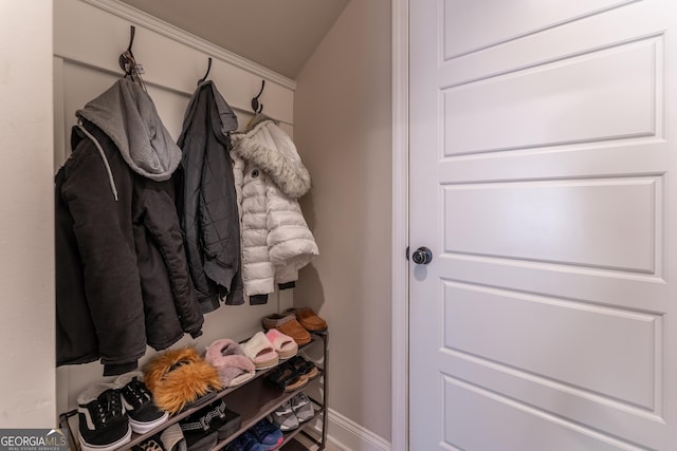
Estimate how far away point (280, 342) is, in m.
1.347
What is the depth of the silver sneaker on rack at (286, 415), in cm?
140.4
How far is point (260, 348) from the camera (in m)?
1.274
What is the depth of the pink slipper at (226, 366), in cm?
118.8
